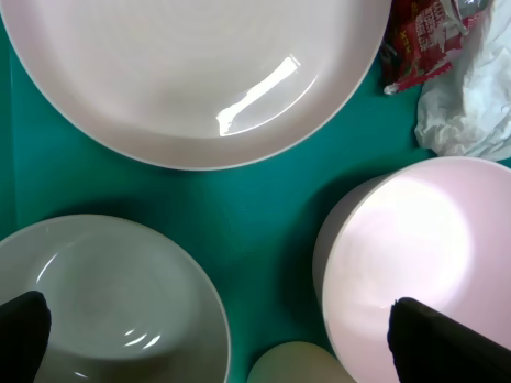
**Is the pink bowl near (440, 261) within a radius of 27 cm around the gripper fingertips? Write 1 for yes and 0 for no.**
1

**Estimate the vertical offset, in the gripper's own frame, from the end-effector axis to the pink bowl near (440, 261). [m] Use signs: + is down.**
0.058

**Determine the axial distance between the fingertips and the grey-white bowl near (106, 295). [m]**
0.076

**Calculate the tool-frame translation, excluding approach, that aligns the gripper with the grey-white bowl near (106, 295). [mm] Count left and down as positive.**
[62, 66]

